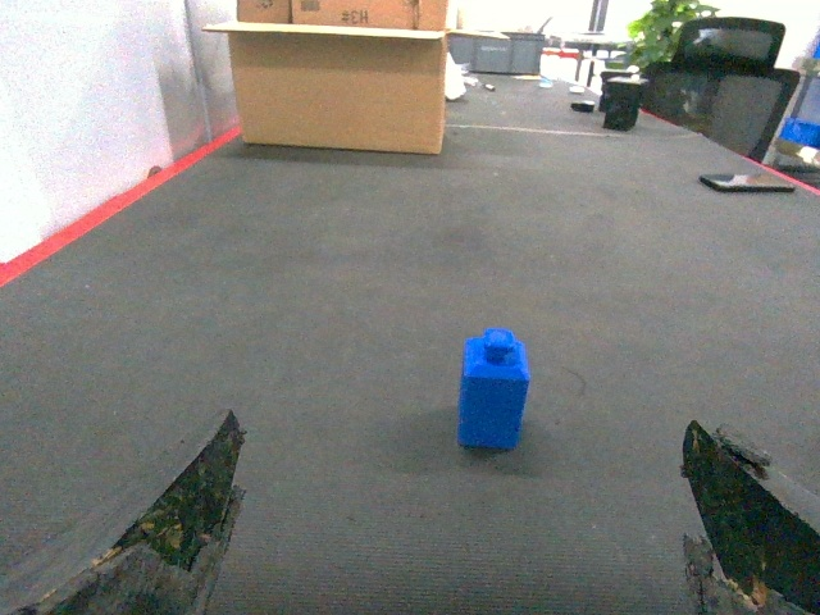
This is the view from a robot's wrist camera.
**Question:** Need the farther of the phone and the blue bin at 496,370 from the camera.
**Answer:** The phone

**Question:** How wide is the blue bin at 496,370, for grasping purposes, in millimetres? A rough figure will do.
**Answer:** 46 millimeters

